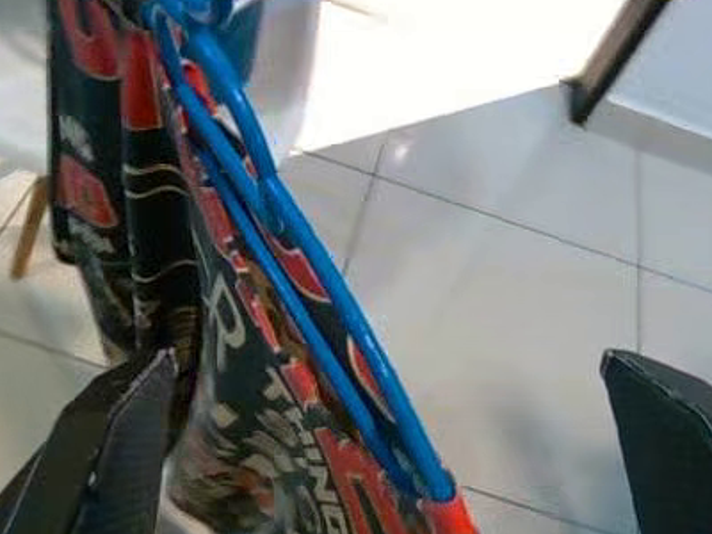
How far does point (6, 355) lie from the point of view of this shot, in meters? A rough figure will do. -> approximately 0.99 m
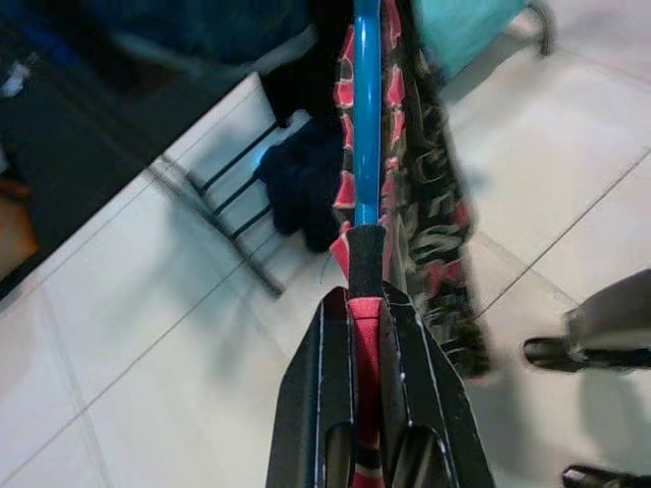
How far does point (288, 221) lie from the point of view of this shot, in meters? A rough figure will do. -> approximately 1.05 m
